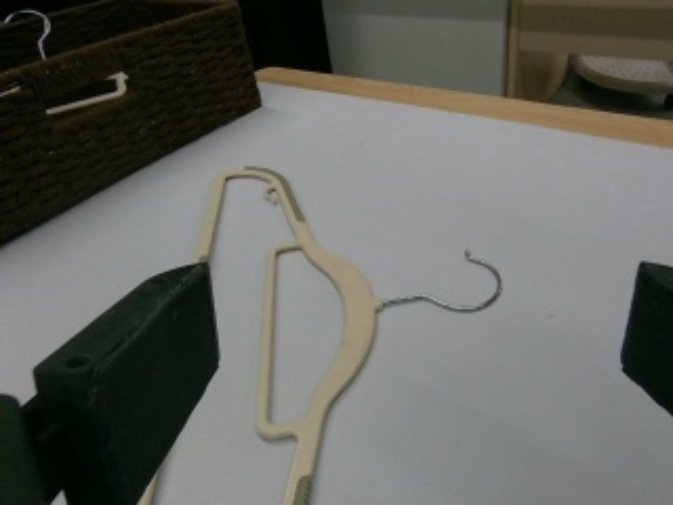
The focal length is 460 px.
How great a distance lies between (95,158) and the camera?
0.45 meters

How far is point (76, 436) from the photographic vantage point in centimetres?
6.3

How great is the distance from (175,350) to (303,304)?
0.717 ft

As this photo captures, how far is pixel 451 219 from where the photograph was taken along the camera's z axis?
0.34 m

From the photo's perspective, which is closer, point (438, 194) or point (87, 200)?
point (438, 194)

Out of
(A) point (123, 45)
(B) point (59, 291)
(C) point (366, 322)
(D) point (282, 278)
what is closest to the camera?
(C) point (366, 322)

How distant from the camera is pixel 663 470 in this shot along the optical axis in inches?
7.11

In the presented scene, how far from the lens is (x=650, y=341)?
3.27 inches

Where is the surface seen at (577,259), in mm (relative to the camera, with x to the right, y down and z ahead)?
(156, 5, 282)

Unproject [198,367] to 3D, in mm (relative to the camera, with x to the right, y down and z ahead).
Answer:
(-26, 22, 89)

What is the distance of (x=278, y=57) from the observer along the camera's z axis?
1.54 metres

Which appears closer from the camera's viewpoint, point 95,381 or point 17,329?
point 95,381

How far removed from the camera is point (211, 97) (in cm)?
52.1

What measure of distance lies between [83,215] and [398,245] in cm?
29.9

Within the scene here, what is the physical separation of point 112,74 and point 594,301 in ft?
1.46

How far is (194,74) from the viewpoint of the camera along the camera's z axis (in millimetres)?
497

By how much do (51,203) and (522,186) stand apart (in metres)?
0.41
